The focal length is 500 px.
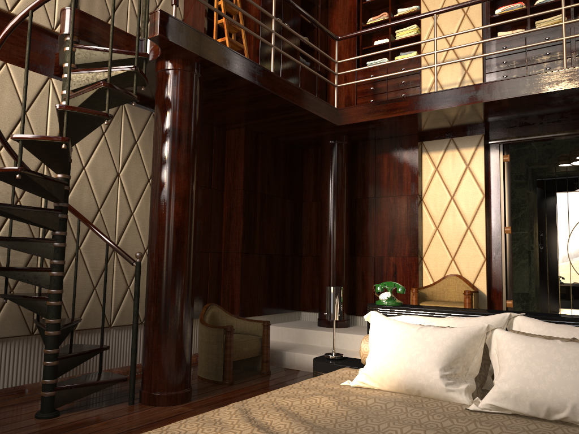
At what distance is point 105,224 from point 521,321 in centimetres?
294

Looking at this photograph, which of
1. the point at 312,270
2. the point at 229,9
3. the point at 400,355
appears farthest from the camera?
the point at 312,270

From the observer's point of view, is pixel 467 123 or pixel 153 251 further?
pixel 467 123

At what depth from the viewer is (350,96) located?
5.61 m

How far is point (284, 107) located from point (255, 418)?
3069mm

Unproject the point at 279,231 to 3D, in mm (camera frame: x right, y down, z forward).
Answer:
(-104, 152, 5278)

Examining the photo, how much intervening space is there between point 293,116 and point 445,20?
6.37ft

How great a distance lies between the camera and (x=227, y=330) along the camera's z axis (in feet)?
12.1

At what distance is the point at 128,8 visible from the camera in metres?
4.08

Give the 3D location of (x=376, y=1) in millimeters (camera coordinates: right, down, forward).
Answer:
(992, -2444, 5696)

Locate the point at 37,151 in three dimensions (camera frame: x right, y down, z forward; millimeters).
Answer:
(-1343, -348, 2673)

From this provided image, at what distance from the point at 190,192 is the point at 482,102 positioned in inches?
95.7

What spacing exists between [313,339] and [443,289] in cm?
129

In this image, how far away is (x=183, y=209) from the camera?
321cm

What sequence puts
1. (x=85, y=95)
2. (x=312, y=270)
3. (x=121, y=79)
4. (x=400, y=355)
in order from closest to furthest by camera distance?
(x=400, y=355) → (x=85, y=95) → (x=121, y=79) → (x=312, y=270)

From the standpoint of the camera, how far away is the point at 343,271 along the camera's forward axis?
4.97m

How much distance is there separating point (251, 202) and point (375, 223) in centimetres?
130

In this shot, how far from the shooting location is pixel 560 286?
19.4ft

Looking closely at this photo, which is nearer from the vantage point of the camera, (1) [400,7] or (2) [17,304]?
(2) [17,304]

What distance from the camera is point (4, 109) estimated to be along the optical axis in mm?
3223

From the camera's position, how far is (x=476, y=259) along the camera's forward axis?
4.64m

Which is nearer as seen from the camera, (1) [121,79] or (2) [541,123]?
(1) [121,79]

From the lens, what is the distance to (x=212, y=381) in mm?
3690
